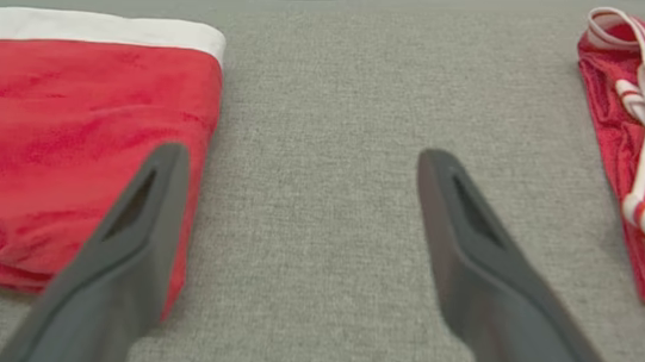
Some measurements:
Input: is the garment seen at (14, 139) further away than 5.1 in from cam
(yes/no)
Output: yes
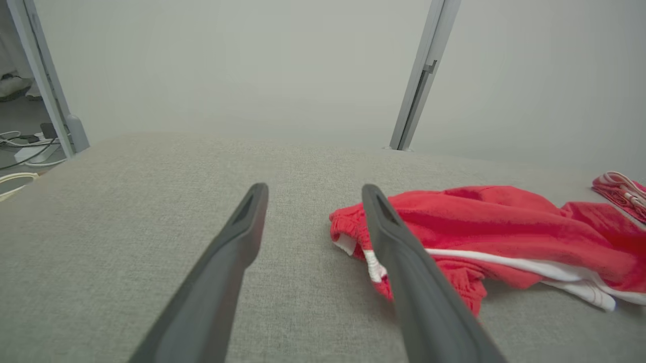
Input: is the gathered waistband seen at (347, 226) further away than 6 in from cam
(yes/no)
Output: yes
